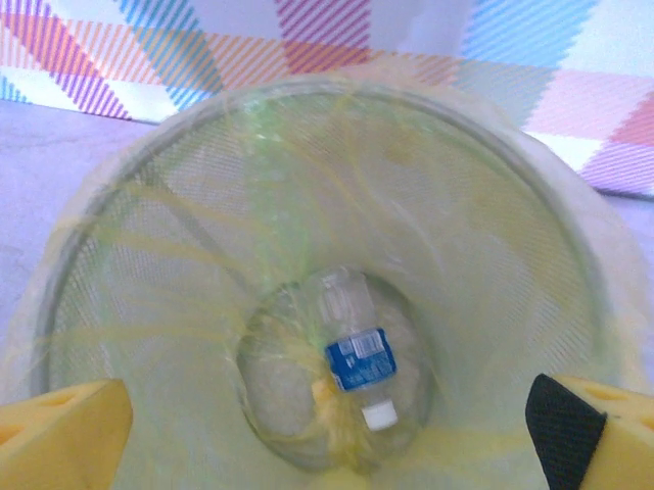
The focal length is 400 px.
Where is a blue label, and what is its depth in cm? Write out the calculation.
Pixel: (362, 361)
Opposite edges: (331, 370), (390, 350)
Size in the image = sqrt((390 - 331)^2 + (370 - 350)^2) = 62 px
Real size: about 6.1 cm
Depth = focal length * real size / size in the image = 400 * 6.1 / 62 = 39.4 cm
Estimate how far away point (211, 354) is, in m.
0.355
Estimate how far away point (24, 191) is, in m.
0.560
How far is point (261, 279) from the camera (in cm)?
40.9
